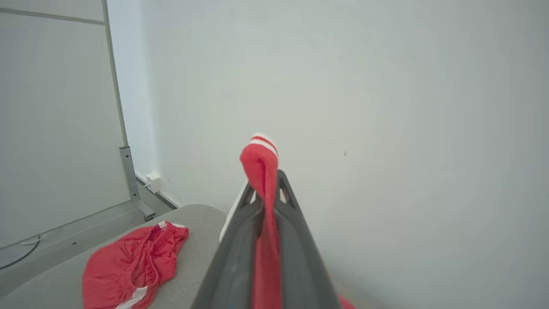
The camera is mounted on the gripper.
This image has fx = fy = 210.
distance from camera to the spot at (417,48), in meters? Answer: approximately 0.37 meters
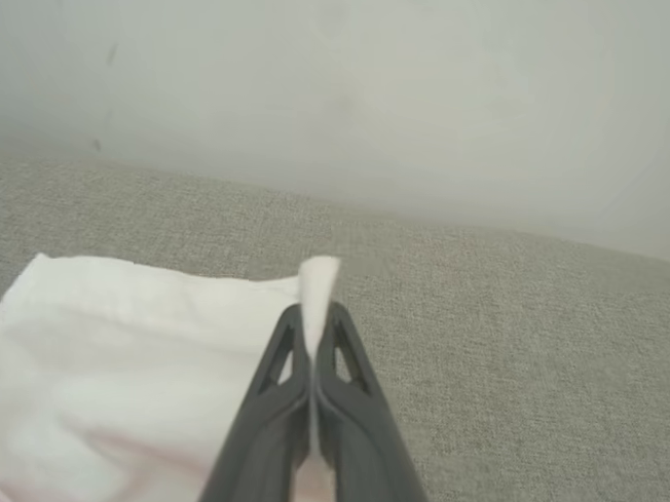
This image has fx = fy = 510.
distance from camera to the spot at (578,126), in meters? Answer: approximately 0.39 meters
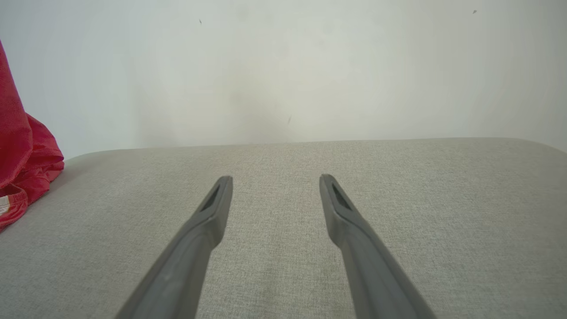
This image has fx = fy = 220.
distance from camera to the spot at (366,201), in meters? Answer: approximately 0.24 meters
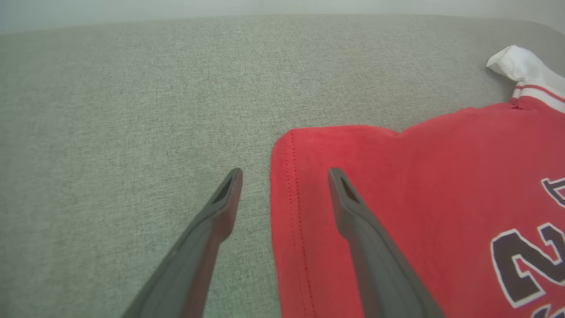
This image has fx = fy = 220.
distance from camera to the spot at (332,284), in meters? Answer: approximately 0.11 meters
